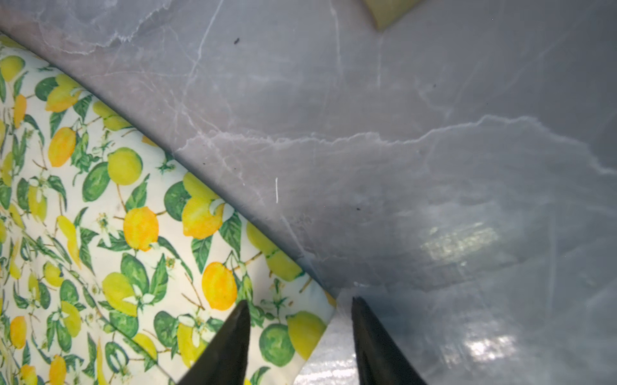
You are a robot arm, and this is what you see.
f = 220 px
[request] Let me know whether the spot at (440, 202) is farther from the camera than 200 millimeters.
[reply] No.
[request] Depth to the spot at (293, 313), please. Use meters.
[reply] 0.094 meters.
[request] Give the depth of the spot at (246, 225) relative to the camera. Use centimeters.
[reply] 10.8 centimeters.
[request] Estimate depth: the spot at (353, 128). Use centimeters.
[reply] 9.5 centimeters.
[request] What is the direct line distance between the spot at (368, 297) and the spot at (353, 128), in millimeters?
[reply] 70 millimeters.
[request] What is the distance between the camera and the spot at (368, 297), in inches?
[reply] 3.8 inches.
